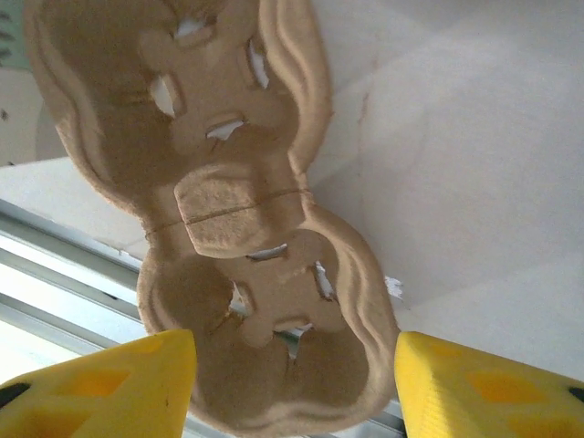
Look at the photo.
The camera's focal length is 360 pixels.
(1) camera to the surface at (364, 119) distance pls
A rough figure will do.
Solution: 0.16 metres
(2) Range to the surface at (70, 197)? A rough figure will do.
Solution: 0.19 metres
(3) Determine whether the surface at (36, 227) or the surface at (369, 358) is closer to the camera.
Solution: the surface at (369, 358)
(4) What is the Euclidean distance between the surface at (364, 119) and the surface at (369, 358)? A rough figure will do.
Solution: 0.10 metres
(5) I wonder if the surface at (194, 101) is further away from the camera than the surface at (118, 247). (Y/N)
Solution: N
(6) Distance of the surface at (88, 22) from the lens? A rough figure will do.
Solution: 0.14 metres
